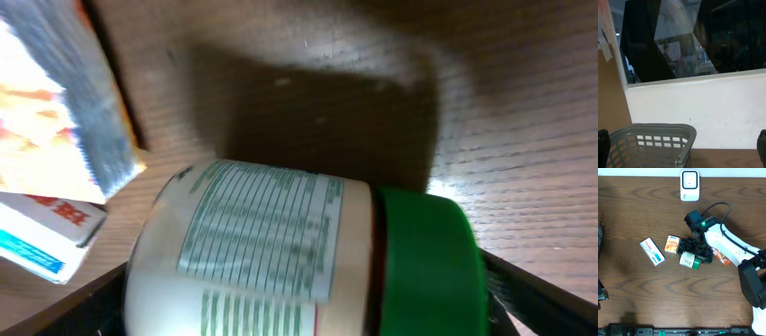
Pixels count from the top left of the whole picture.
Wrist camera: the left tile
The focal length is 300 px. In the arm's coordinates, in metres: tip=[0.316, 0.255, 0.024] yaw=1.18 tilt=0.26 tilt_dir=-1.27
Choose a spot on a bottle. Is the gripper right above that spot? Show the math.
Bottle: at (261, 252)
Going straight down, the gripper lands at: (315, 200)
Gap right in the picture ≈ -0.005 m
Gap up in the picture ≈ 0.026 m (measured parallel to the ground, though from here the point appears below the landing spot)
Picture right, in the arm's axes = (cos(yaw), sin(yaw)) = (cos(1.18), sin(1.18)) = (0.381, 0.925)
Picture up, in the arm's axes = (-sin(yaw), cos(yaw)) = (-0.925, 0.381)
Move = gap right × picture right + gap up × picture up = -0.005 × (0.381, 0.925) + 0.026 × (-0.925, 0.381) = (-0.026, 0.005) m
Target = tip + move = (0.316, 0.255) + (-0.026, 0.005) = (0.290, 0.260) m
Length of the move = √((-0.026)² + 0.005²) = 0.026 m
Lined up (within 0.02 m)? 0.026 ≥ 0.02, so no
